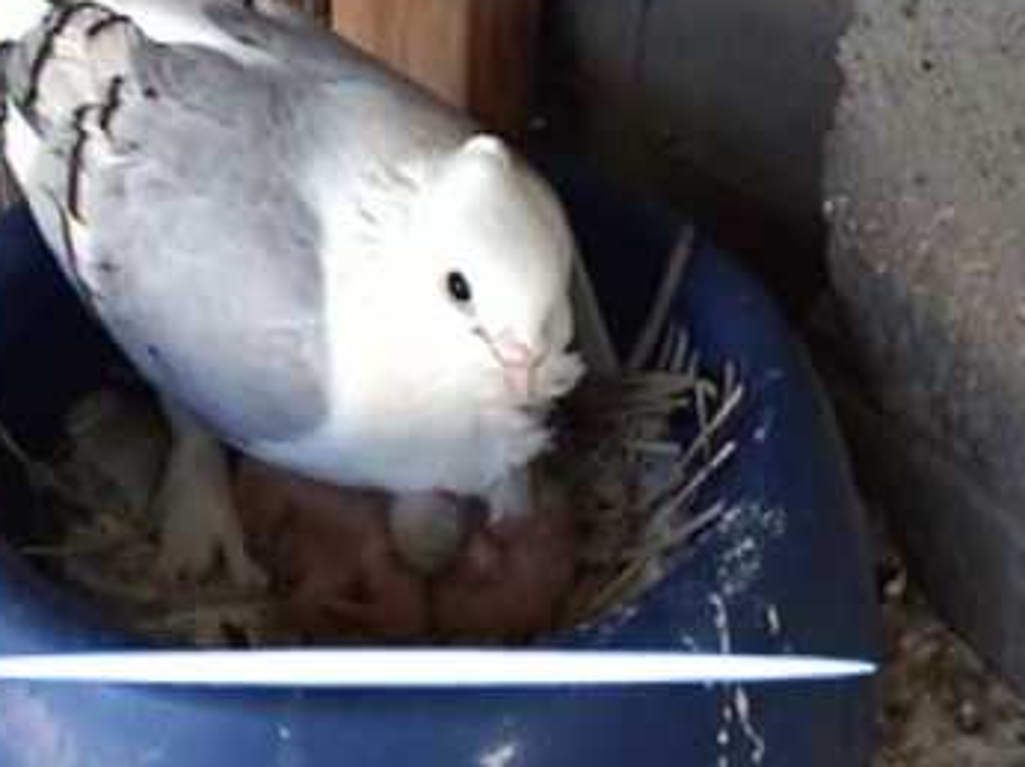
**check: width of the baby pigeon chick at [330, 555] < 2 cm?**
Nope

**Measure longest side of the nest. [centimetres] No need to be exact.**
21

**Kindly provide the distance between the nest at [588, 466] and the white pigeon at [253, 211]. [centimetres] No need to be exact.**
15

